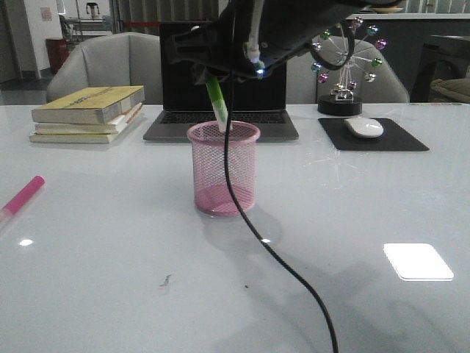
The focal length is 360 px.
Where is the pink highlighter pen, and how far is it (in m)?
(12, 206), 0.444 m
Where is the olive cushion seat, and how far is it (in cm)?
(458, 90), 155.3 cm
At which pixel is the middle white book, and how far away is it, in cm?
(116, 126), 70.1 cm
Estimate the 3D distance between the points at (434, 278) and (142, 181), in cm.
39.6
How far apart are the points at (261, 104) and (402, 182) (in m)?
0.434
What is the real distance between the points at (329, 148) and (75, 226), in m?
0.442
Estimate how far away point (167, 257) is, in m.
0.377
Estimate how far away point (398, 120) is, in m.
0.833
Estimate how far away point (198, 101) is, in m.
0.883
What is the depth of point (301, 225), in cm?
43.1
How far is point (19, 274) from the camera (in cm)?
35.3
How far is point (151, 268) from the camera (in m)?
0.361
